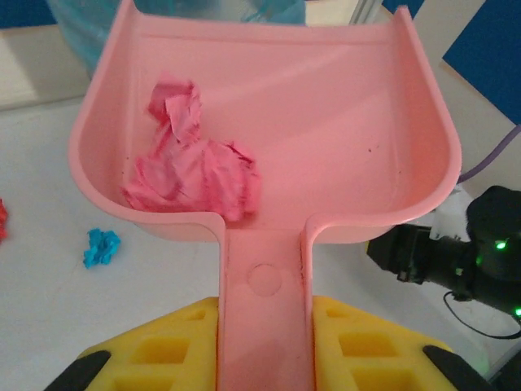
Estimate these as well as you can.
1. For the red scrap at (3, 219) and the pink dustpan at (326, 122) to be equally far from the camera by moving only the red scrap at (3, 219), should the red scrap at (3, 219) go toward the camera or away from the camera?
Toward the camera
2. To make the red scrap at (3, 219) as far from the camera as the pink dustpan at (326, 122), which way would the red scrap at (3, 219) need to move, toward the camera or away from the camera?
Toward the camera
3. Suppose the pink dustpan at (326, 122) is pushed on its left side, camera view. Does it slide toward the red scrap at (3, 219)?
No
4. If a scanner read the photo column by column starting from the left, which would it reach first: the pink dustpan at (326, 122) or the red scrap at (3, 219)?
The red scrap
